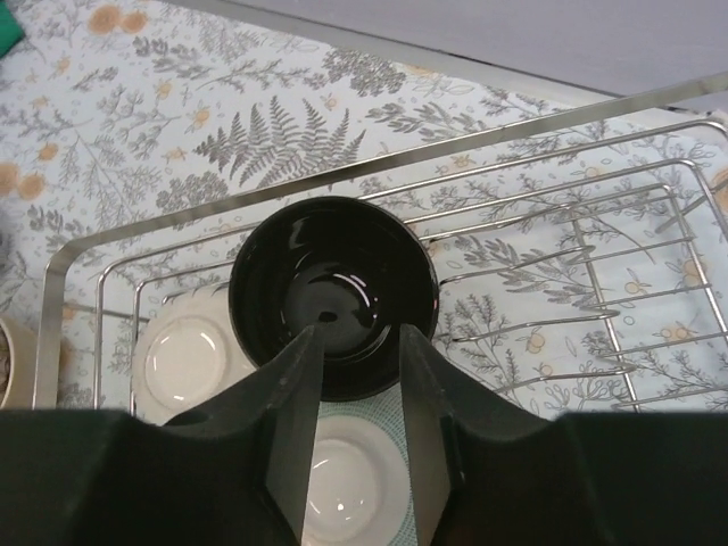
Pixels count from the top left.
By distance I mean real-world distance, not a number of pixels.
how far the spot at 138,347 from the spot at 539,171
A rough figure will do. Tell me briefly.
Around 0.30 m.

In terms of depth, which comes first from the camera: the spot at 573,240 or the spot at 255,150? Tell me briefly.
It looks like the spot at 573,240 is nearer.

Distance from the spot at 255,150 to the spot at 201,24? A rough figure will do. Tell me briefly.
It comes to 0.17 m.

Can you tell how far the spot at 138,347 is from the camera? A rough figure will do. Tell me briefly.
About 0.27 m.

